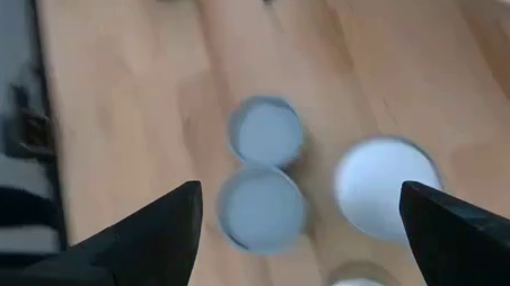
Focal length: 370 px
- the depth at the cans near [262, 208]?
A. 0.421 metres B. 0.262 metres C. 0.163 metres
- B
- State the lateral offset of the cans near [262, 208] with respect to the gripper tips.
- left 0.019 metres
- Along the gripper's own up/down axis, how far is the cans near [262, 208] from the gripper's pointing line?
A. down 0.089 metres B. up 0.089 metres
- A
